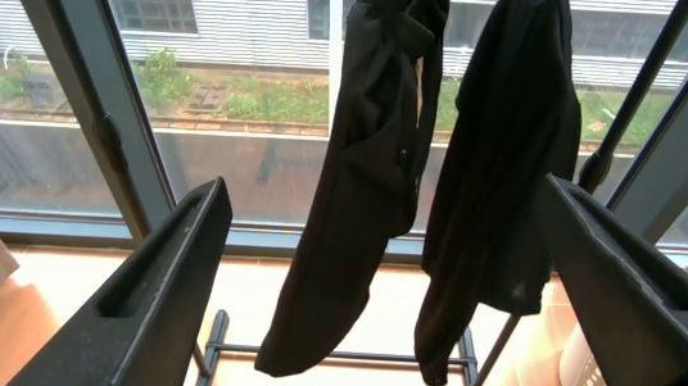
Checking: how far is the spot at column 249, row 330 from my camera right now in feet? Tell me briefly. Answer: Somewhere near 4.3 feet.
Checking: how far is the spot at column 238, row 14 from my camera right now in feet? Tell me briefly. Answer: Somewhere near 3.1 feet.
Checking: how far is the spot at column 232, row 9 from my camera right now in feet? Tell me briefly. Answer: Somewhere near 3.1 feet.
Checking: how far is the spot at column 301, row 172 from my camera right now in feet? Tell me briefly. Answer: Somewhere near 4.2 feet.
